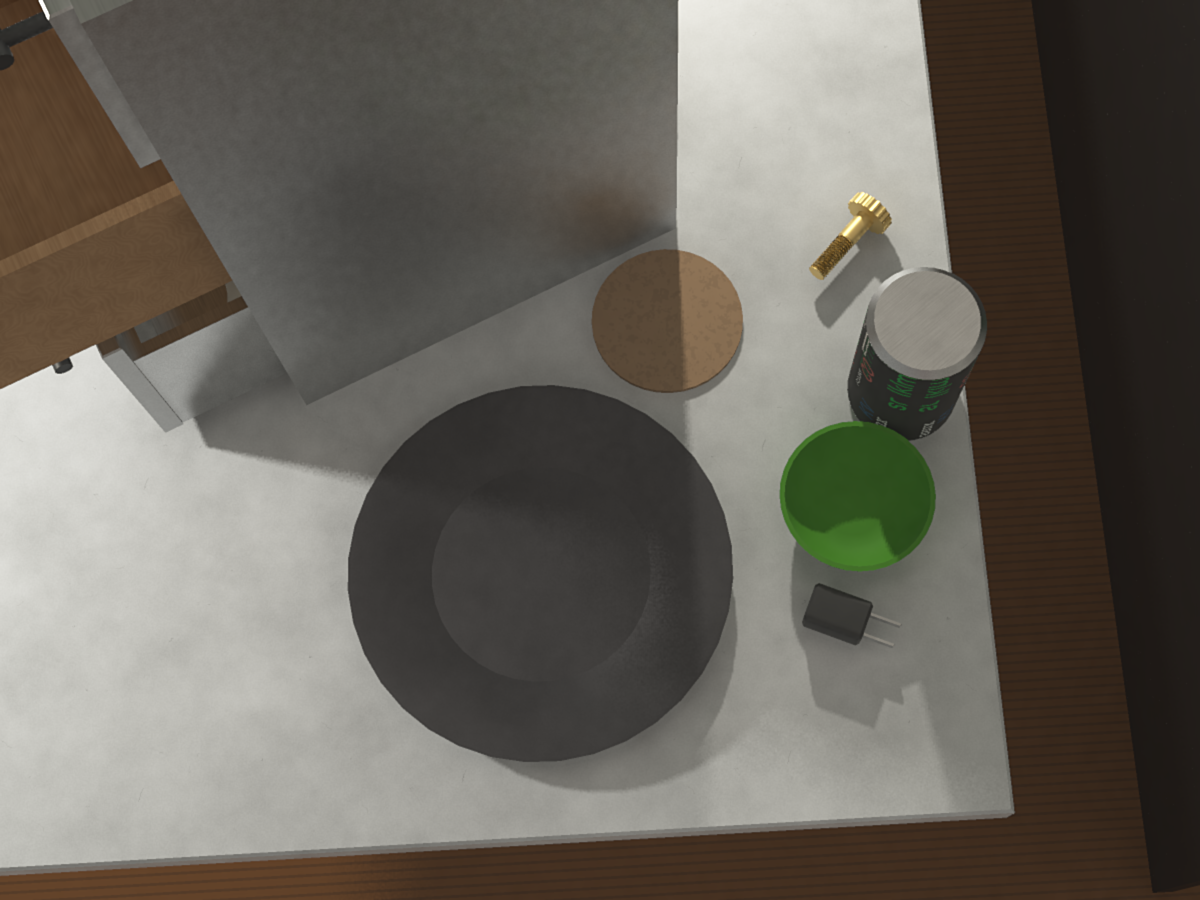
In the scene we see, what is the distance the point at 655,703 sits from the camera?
107.9 cm

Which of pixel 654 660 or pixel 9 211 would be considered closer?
pixel 9 211

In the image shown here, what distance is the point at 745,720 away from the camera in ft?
3.573

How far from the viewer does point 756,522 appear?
1.123 meters

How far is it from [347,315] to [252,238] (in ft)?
0.463

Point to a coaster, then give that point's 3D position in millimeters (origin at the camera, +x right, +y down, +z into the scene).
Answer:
(667, 321), at (42, -79, 1158)

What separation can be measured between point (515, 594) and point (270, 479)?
16.7 centimetres

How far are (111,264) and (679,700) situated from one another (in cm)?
40.0

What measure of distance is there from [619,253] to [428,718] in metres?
0.313

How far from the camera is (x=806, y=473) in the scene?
1118 mm

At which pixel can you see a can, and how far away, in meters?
(916,351), 1.022 meters

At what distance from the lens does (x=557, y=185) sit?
3.415ft

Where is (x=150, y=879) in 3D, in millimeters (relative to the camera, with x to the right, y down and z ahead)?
(-447, 427, 1868)

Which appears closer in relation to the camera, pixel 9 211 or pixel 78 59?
pixel 78 59

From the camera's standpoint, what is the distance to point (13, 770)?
1.096 metres

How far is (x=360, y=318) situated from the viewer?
42.37 inches

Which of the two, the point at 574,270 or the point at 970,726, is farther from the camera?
the point at 574,270

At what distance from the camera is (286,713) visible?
1.100 metres

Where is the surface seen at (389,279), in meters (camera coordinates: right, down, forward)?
(-0.117, -0.095, 1.047)
